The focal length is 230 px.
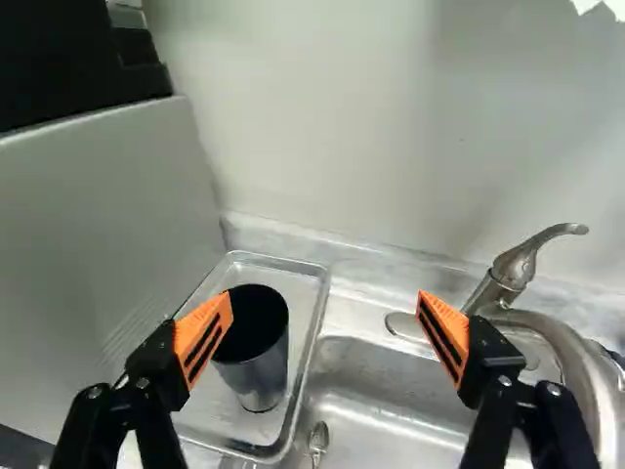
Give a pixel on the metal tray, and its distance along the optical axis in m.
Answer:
(299, 293), 0.472 m

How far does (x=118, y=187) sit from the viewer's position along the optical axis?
0.251 meters

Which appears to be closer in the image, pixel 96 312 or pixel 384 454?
pixel 96 312

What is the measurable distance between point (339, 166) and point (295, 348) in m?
0.308

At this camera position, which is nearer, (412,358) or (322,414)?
(412,358)

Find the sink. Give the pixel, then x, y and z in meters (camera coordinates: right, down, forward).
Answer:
(386, 386), at (0.125, 0.281, 0.459)

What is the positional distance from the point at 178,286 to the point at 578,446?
44.2 cm

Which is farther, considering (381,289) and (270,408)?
(381,289)

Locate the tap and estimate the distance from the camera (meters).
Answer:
(509,277), 0.307 meters

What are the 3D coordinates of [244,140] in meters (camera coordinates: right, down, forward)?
(-0.135, -0.180, 0.409)

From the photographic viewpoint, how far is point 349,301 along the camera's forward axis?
18.38 inches

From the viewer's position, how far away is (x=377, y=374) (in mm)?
448

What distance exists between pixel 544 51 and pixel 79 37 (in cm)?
47.7

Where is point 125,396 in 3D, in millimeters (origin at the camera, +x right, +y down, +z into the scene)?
(-86, 67, 101)

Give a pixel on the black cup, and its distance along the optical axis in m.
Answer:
(262, 376), 0.234 m

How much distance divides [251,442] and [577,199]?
55.4 centimetres

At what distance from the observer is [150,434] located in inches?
3.37

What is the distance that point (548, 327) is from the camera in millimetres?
225

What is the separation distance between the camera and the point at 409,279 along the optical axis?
1.543ft

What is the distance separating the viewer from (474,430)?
0.087m

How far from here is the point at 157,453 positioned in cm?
8.0
